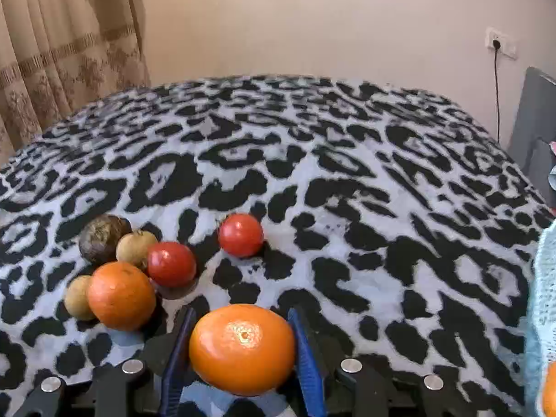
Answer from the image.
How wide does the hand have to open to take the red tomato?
1.1 in
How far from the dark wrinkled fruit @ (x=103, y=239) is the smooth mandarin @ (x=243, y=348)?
5.1 in
